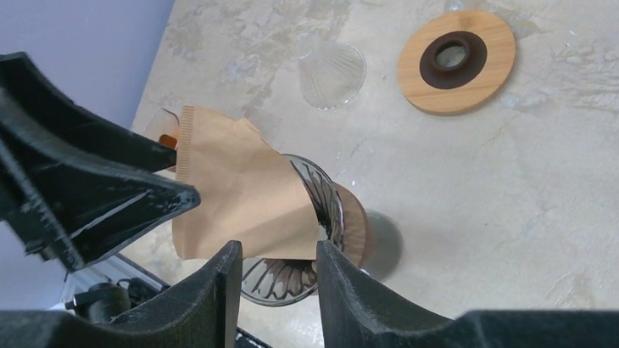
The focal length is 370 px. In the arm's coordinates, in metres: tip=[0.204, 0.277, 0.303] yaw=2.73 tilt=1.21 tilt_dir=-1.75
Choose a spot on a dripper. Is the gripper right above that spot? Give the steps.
Dripper: at (279, 283)
Going straight down, the gripper lands at: (427, 281)
Error right in the picture ~ -0.072 m
Error up in the picture ~ -0.007 m
Picture right, in the arm's axes = (cos(yaw), sin(yaw)) = (cos(2.73), sin(2.73)) = (-0.916, 0.400)
Picture up, in the arm's axes = (-sin(yaw), cos(yaw)) = (-0.400, -0.916)
Move = error right * picture right + error up * picture up = -0.072 * (-0.916, 0.400) + (-0.007) * (-0.400, -0.916) = (0.069, -0.022) m
New position = tip + move = (0.204, 0.277) + (0.069, -0.022) = (0.273, 0.255) m
Length of the move = sqrt(0.069**2 + (-0.022)**2) = 0.072 m
Lined up (within 0.02 m)? 0.072 >= 0.02, so no
